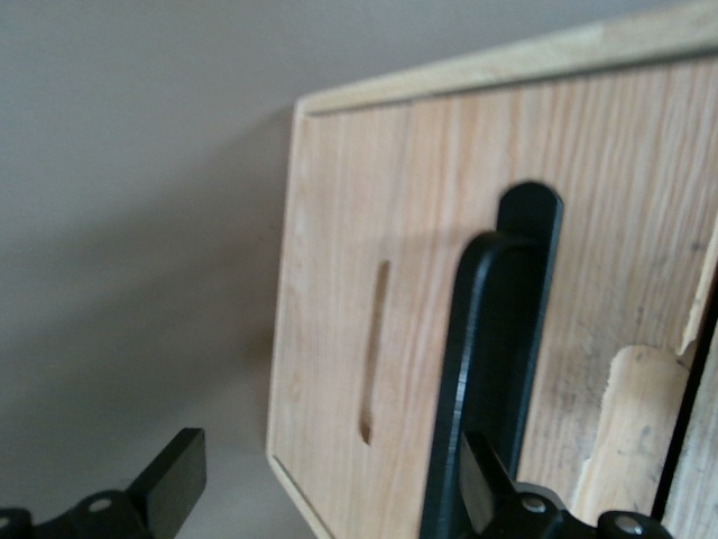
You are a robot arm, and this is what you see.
Checking: how far is pixel (134, 375) from my camera right now? Tell me briefly.
Answer: Maybe 34.7 cm.
From where the camera is, is pixel (14, 290) the more distant one compared to the handle at (495, 336)? True or false?
Answer: true
As seen in the photo, which lies farther from the camera: pixel (224, 257) or pixel (364, 382)? Tell me briefly.
Answer: The more distant is pixel (224, 257).
Which is more close to camera, pixel (250, 295) or pixel (484, 484)? Tell me briefly.
Answer: Pixel (484, 484) is closer.
What distance separates pixel (230, 118) from the camera? Tell me briefly.
Answer: I'd estimate 34.0 cm.
Next, the distance between pixel (134, 375) and the handle at (495, 336). Tell me briefly.
Answer: ~29.9 cm
